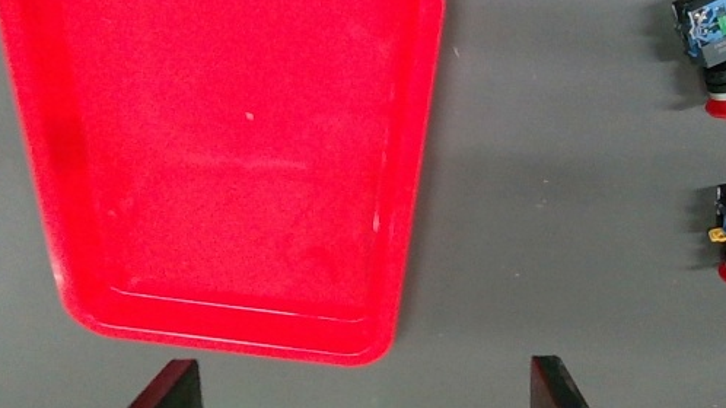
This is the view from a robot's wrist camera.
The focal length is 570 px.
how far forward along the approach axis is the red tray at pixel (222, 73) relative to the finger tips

Roughly 22.5 centimetres.

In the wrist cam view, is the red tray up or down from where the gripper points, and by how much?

Up: 11.5 centimetres.

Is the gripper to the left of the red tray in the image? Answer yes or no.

No.

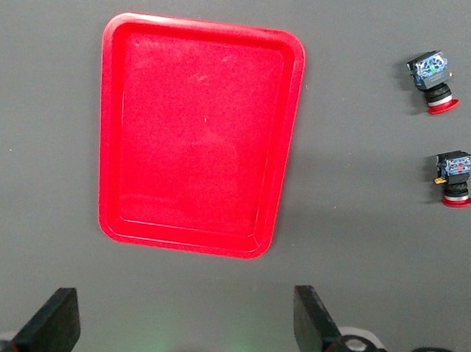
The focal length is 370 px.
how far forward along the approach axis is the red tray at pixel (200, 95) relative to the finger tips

Roughly 37.1 centimetres.

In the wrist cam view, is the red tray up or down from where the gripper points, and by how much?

Up: 13.8 centimetres.

